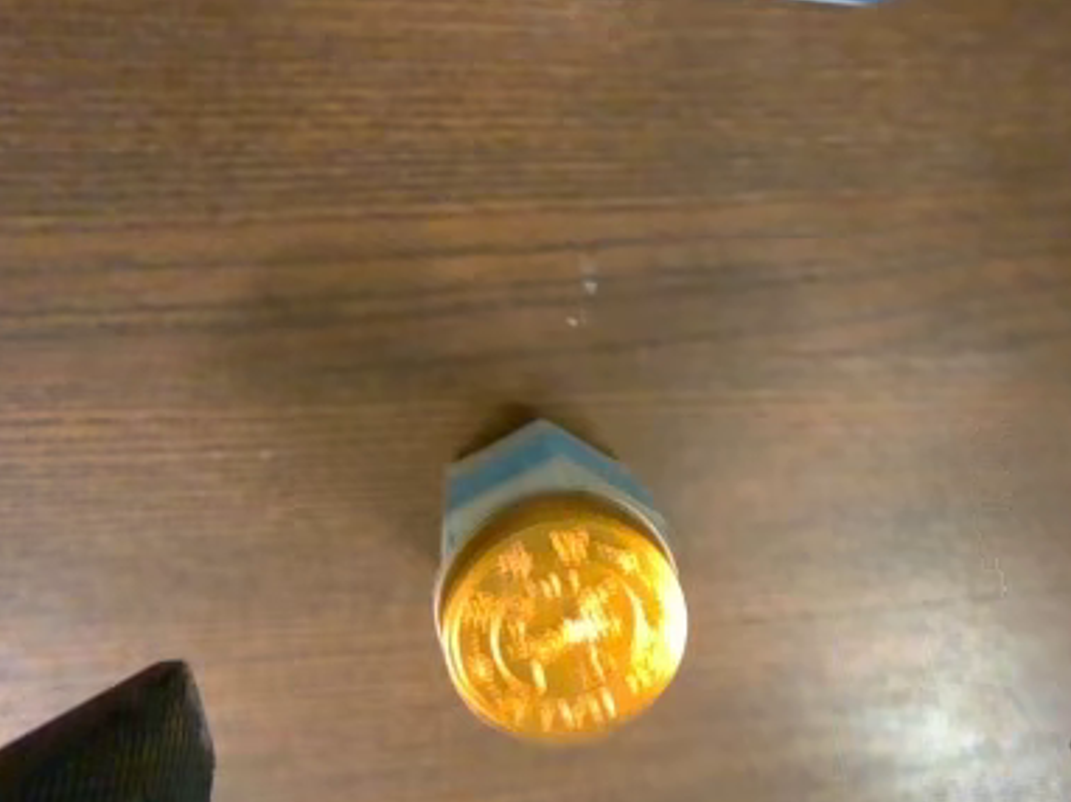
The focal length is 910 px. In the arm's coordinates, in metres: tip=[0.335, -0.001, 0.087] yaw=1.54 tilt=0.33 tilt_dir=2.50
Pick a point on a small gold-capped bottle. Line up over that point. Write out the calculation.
Small gold-capped bottle: pixel (562, 623)
Where the gripper would land: (591, 545)
Gap right in the picture ≈ -0.005 m
Gap up in the picture ≈ -0.012 m
Picture right, in the arm's axes = (cos(yaw), sin(yaw)) = (cos(1.54), sin(1.54)) = (0.031, 1.000)
Picture up, in the arm's axes = (-sin(yaw), cos(yaw)) = (-1.000, 0.031)
Move = gap right × picture right + gap up × picture up = -0.005 × (0.031, 1.000) + (-0.012) × (-1.000, 0.031) = (0.012, -0.005) m
New position = tip + move = (0.335, -0.001) + (0.012, -0.005) = (0.347, -0.006) m
Distance to move = √(0.012² + (-0.005)²) = 0.013 m
Already lined up (within 0.02 m)? 0.013 < 0.02, so yes
